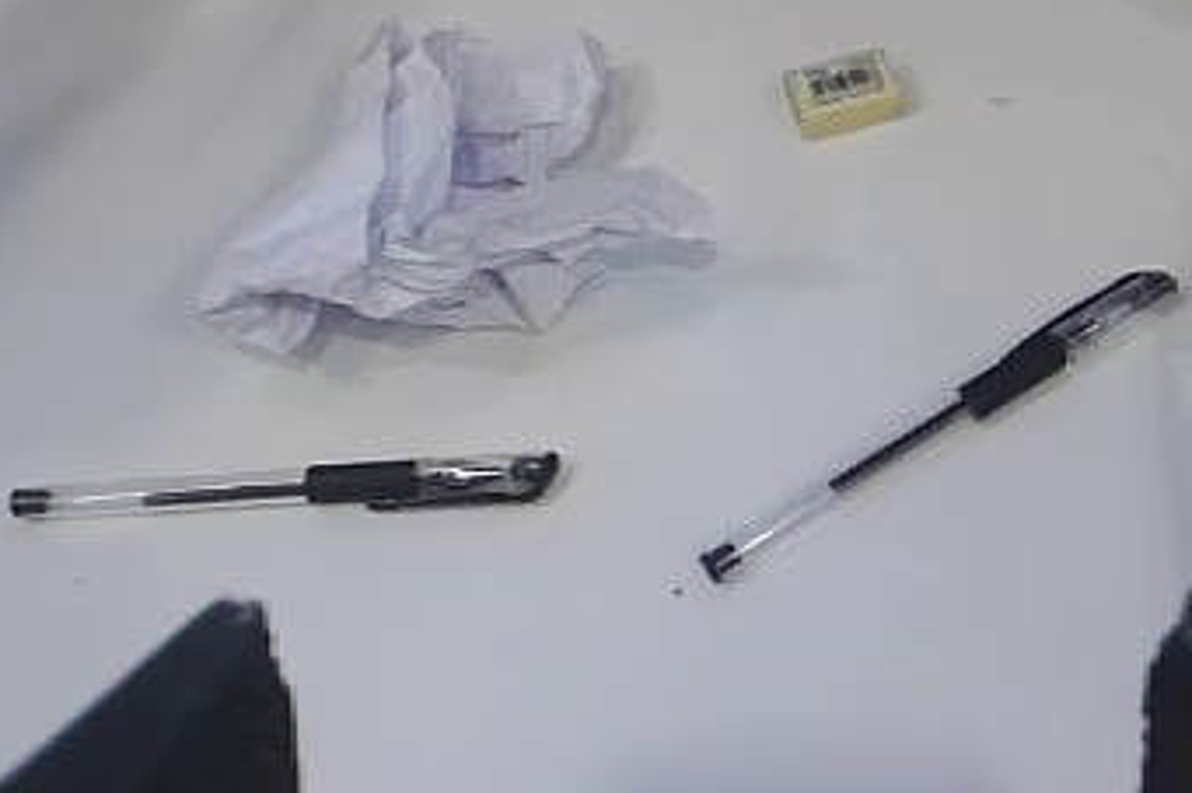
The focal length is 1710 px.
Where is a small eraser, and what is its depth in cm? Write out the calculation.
Pixel: (851, 89)
Edges: (795, 109), (896, 79)
Apparent size = sqrt((896 - 795)^2 + (109 - 79)^2) = 105 px
True size: about 3.2 cm
Distance = focal length * true size / apparent size = 1710 * 3.2 / 105 = 52.1 cm
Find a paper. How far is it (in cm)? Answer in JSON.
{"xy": [442, 211], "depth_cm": 46.4}
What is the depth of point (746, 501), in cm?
44.8
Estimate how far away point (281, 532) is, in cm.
46.1
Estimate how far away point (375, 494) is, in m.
0.458
